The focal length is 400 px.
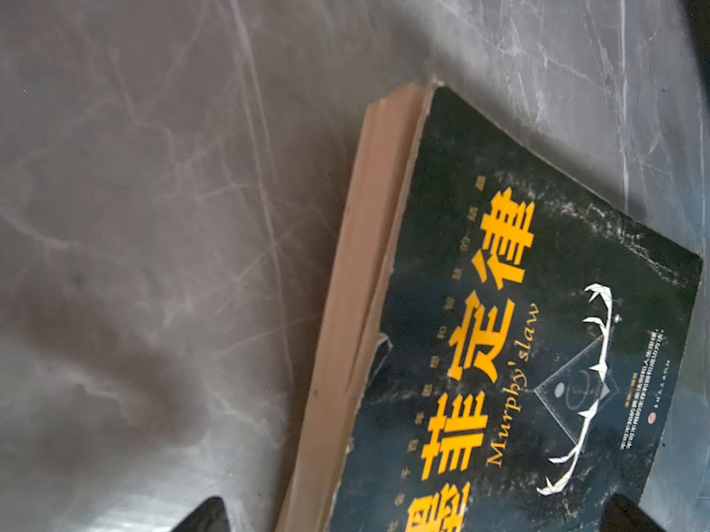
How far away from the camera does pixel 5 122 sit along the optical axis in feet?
0.320

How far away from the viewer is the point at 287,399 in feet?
0.433

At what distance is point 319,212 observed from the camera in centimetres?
13.2

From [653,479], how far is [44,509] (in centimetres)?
37.7

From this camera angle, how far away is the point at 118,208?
107 mm

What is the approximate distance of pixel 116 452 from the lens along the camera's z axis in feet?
0.361

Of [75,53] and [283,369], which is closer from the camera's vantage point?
[75,53]

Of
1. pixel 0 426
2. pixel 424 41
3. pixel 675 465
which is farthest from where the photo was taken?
pixel 675 465

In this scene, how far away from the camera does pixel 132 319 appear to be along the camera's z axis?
0.361 feet

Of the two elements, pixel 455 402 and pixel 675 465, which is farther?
pixel 675 465

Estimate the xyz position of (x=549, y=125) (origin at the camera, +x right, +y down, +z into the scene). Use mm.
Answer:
(94, -63, 183)

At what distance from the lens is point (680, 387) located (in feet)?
0.962

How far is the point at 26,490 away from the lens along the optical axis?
10.2 cm

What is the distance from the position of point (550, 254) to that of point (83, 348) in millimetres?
141

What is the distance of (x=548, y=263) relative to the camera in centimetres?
13.8

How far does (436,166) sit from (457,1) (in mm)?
88

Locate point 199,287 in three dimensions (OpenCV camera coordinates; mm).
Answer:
(-41, 6, 116)

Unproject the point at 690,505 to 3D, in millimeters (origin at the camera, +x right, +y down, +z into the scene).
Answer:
(330, 221, 332)

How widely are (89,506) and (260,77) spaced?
113 mm

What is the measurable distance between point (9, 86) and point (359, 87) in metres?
0.084

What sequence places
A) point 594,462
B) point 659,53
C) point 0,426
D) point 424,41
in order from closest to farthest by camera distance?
point 0,426 → point 424,41 → point 594,462 → point 659,53

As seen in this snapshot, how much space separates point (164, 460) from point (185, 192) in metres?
0.068
